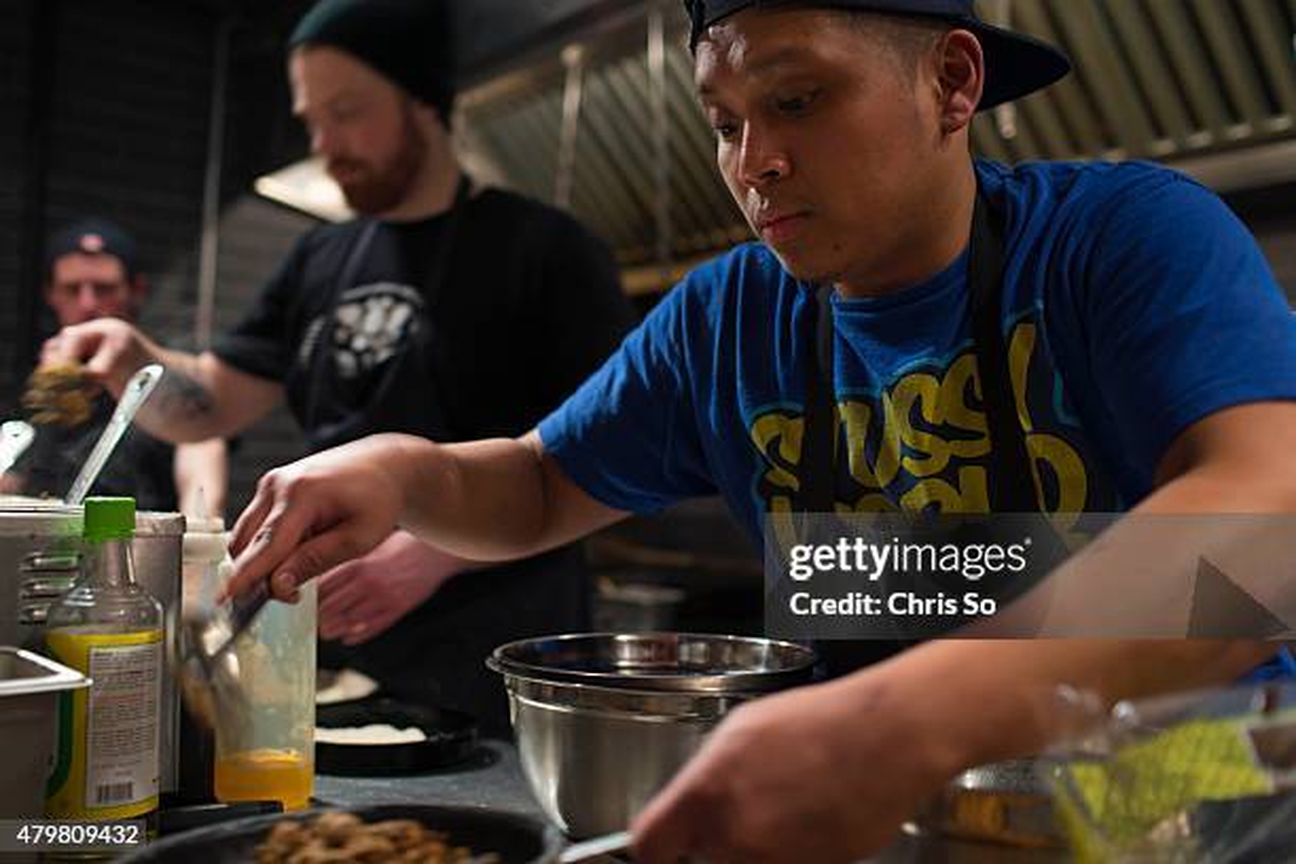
- width across the clear plastic container @ (267, 693) (feet): 0.3
- the clear plastic container @ (267, 693) length (feet): 0.7
- measured depth of the backwards baseball cap @ (94, 244) (feet): 10.5
- the black tray @ (394, 754) or the condiment bottle farther away: black tray
